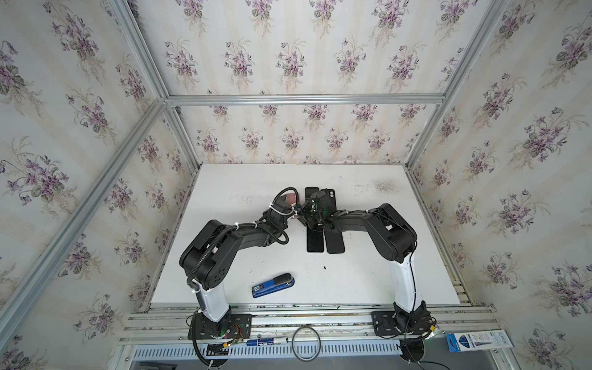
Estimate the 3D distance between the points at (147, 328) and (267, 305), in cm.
39.5
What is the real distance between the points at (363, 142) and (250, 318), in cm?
95.9
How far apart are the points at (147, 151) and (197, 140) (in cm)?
31.8
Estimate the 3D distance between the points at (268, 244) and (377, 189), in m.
0.676
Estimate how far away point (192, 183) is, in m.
1.208
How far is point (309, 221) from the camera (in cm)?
92.1
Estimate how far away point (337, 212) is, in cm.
81.9
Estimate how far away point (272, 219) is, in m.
0.761
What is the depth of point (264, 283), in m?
0.800
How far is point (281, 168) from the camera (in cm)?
126.2
